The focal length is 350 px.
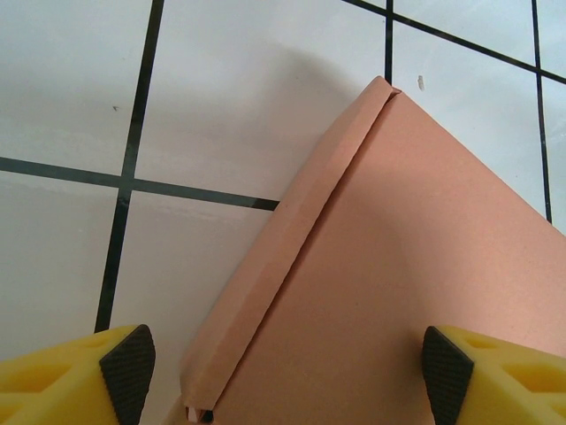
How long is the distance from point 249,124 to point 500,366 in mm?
105

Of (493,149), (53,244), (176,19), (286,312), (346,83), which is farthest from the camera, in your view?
(493,149)

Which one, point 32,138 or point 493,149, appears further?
point 493,149

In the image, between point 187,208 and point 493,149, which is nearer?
point 187,208

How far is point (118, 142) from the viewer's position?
115 millimetres

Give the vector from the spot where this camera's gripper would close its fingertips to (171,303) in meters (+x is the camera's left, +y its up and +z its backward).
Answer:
(0.037, 0.006, -0.019)

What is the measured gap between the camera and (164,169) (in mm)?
118

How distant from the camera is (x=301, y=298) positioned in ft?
0.277

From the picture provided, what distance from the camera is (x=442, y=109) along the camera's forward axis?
0.166 meters

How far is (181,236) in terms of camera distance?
0.117 m

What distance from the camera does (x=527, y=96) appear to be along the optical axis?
18.9cm

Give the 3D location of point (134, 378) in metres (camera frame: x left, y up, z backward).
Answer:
(0.036, -0.040, -0.086)

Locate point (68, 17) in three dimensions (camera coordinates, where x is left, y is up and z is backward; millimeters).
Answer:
(71, 66, -116)

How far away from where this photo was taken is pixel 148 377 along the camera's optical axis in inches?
3.64

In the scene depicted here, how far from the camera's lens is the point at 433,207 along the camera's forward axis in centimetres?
10.3

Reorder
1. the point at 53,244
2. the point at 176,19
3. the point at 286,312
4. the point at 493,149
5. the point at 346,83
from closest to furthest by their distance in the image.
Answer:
1. the point at 286,312
2. the point at 53,244
3. the point at 176,19
4. the point at 346,83
5. the point at 493,149

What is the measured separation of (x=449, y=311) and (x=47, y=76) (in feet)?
0.468

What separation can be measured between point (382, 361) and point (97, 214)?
0.094 metres

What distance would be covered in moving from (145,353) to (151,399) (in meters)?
0.025

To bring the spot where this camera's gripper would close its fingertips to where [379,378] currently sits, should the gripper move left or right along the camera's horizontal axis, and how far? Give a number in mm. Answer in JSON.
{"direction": "right", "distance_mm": 24}

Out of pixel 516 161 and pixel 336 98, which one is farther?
pixel 516 161

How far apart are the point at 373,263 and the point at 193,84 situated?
89 millimetres

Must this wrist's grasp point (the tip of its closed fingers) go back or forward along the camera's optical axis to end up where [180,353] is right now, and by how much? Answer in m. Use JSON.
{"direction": "forward", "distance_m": 0.017}

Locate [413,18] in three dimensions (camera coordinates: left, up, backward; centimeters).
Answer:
(-6.4, 9.5, -16.9)

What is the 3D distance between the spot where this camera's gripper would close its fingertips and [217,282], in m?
0.036

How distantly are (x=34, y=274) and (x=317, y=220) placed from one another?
0.084 m

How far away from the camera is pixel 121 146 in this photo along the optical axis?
11.5 centimetres
